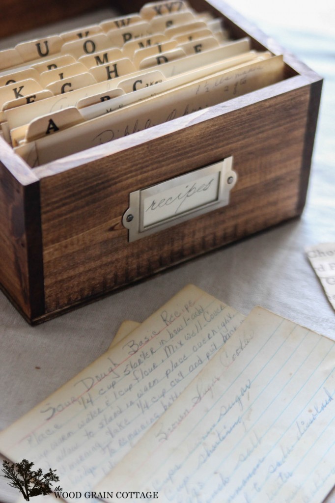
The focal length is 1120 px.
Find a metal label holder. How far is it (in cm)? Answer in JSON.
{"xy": [179, 199], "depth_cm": 56.3}
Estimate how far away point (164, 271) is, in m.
0.59
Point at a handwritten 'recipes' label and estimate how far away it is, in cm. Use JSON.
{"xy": [181, 199], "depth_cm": 56.4}
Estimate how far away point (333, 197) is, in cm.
64.2
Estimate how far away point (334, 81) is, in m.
0.72
